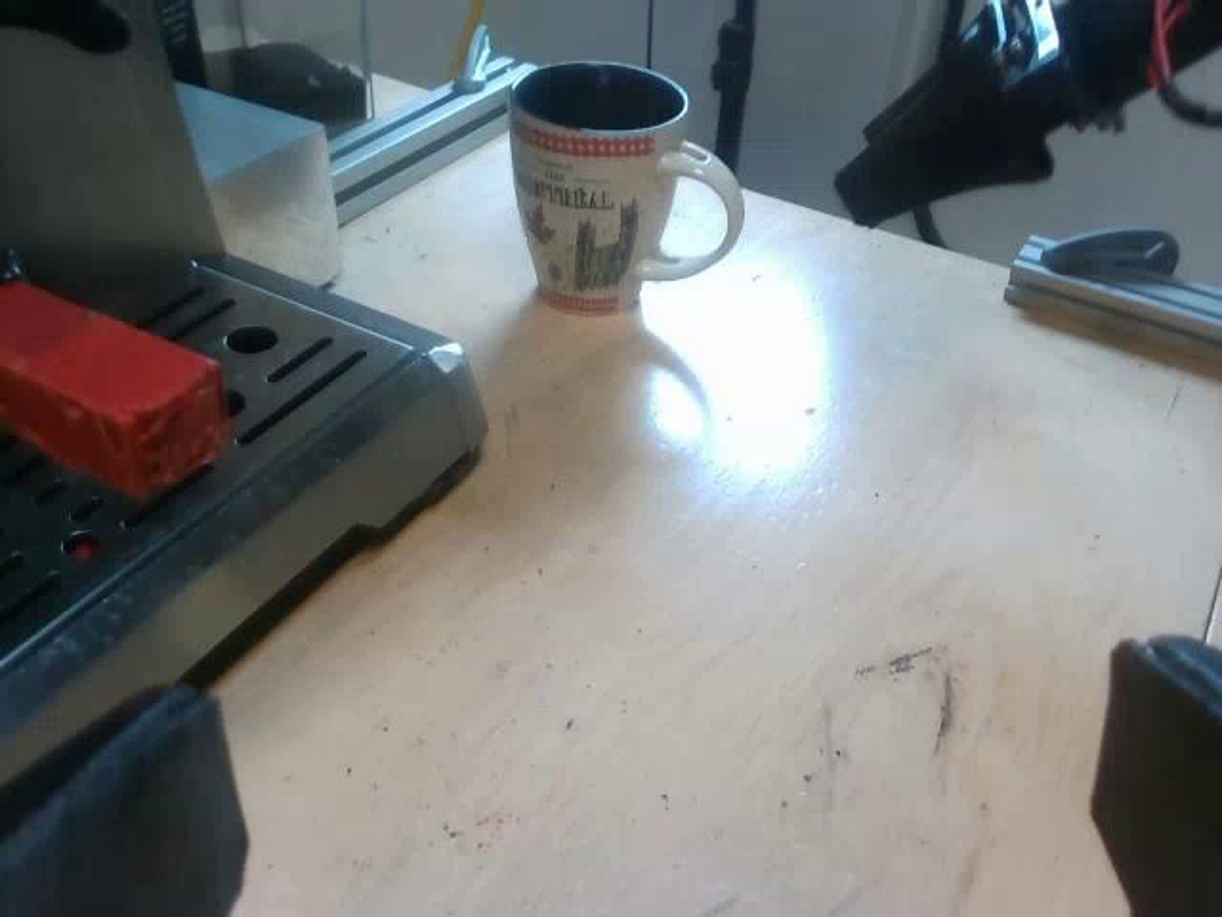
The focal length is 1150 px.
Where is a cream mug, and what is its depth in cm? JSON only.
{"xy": [600, 148], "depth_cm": 50.2}
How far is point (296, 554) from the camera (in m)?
0.385
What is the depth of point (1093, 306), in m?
0.586
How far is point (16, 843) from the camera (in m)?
0.086
